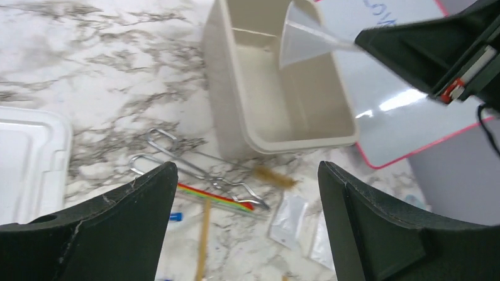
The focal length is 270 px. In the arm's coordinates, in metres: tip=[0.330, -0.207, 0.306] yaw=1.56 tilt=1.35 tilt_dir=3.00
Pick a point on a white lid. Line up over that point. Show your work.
White lid: pixel (33, 132)
Spot straight below the gripper: (152, 225)
Offset right in the image ~ -0.160 m
Offset up in the image ~ 0.098 m
Image right, in the arm's axes = (cos(yaw), sin(yaw)) = (cos(1.56), sin(1.56)) = (0.011, 1.000)
Image up, in the arm's axes = (-sin(yaw), cos(yaw)) = (-1.000, 0.011)
Move = offset right * image right + offset up * image up = -0.160 * (0.011, 1.000) + 0.098 * (-1.000, 0.011) = (-0.100, -0.159) m
New position = tip + move = (0.330, -0.207) + (-0.100, -0.159) = (0.230, -0.366) m
Distance to move = sqrt((-0.100)**2 + (-0.159)**2) = 0.188 m
Already lined up (within 0.02 m)? 0.188 >= 0.02, so no
